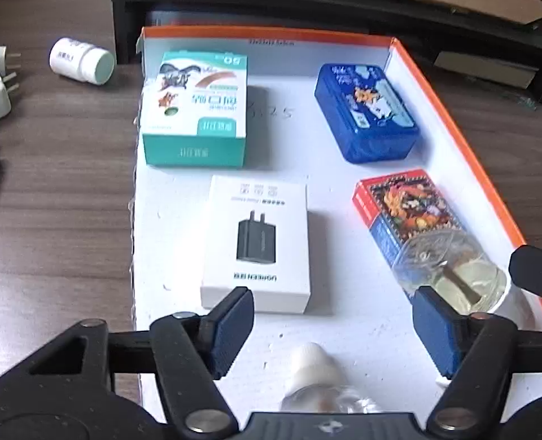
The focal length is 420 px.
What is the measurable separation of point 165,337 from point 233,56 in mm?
280

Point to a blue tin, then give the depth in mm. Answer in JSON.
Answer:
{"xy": [366, 112], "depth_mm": 301}

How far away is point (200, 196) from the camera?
0.908 ft

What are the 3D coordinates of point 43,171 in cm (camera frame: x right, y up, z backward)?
(-16.8, 3.3, -27.5)

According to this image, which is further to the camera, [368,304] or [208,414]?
[368,304]

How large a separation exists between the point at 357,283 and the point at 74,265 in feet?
0.570

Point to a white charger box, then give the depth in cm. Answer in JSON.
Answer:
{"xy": [256, 243], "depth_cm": 22.8}

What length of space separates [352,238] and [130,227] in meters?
0.143

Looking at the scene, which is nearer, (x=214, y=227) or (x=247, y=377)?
(x=247, y=377)

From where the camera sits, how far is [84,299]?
22.5cm

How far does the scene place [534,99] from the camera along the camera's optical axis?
427 mm

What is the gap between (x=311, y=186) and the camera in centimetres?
29.4

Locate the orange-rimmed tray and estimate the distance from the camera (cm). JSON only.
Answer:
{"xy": [471, 163], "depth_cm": 26.7}

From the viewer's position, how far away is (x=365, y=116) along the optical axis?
0.978 ft

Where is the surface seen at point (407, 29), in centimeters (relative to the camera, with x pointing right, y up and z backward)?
(13.0, 18.8, -36.7)

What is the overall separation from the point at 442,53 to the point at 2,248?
439mm

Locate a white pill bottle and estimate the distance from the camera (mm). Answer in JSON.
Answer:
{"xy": [82, 61], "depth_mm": 315}

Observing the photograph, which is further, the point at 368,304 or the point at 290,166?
the point at 290,166

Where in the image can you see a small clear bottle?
(322, 388)

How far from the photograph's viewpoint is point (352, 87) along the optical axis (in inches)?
12.49

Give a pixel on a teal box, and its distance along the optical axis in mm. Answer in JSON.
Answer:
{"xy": [195, 110], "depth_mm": 279}

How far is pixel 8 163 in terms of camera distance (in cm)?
27.4

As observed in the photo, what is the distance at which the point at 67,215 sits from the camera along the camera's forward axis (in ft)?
0.842
